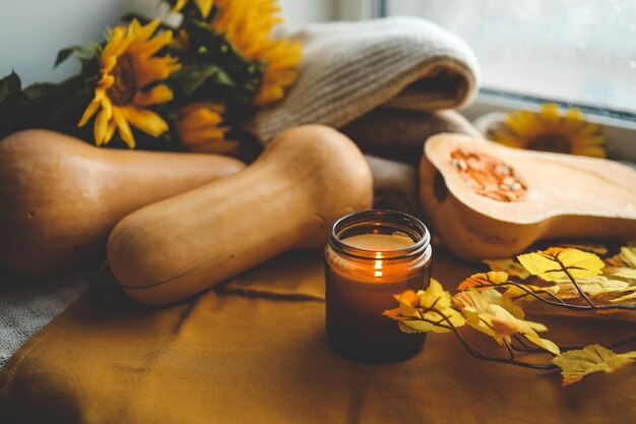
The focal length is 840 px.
Along its longest axis, the sunflower seen at <131, 83> measures 4.2in.
Relative to the camera, the beige knitted blanket sits at a depth of 29.9in.
To fit around the amber glass candle jar, the fingers should spread 2.7in.
Looking at the yellow autumn leaf seen at <499, 317> and the amber glass candle jar, the one that is larger in reality is the amber glass candle jar.
